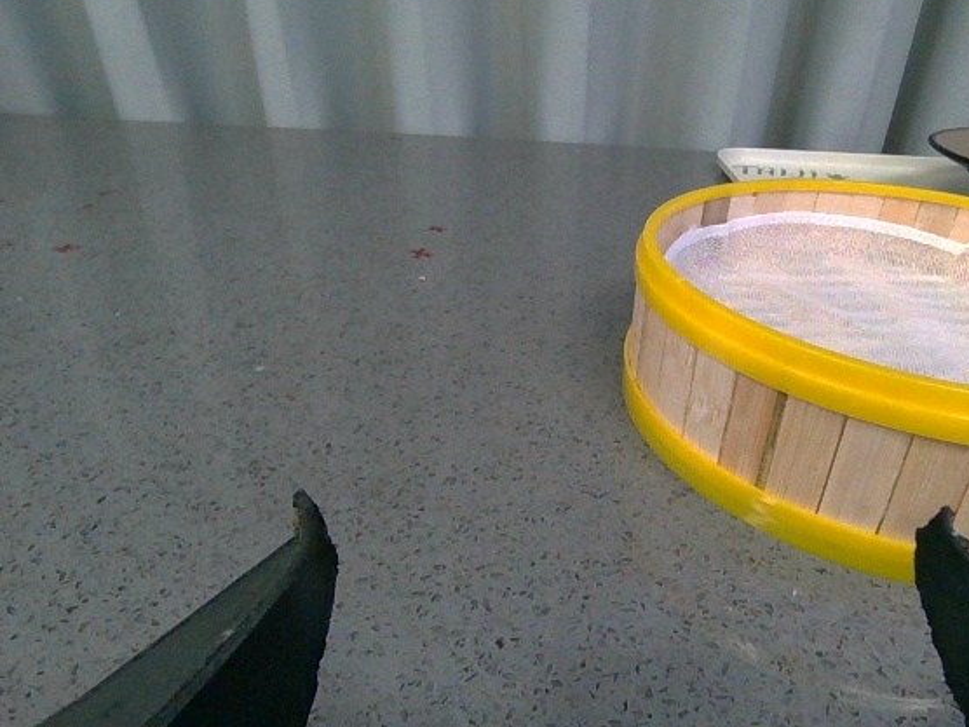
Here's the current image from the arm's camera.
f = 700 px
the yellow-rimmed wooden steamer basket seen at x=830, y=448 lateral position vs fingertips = Right: 7 cm
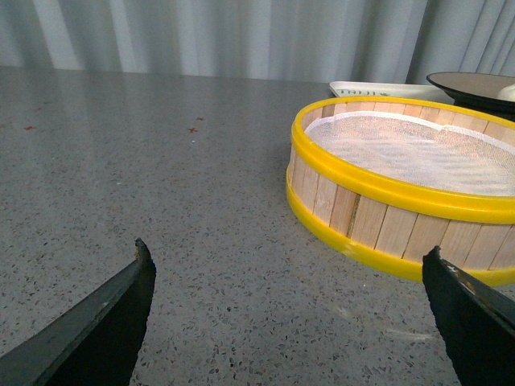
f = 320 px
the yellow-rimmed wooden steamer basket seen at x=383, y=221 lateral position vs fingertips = Right: 7 cm
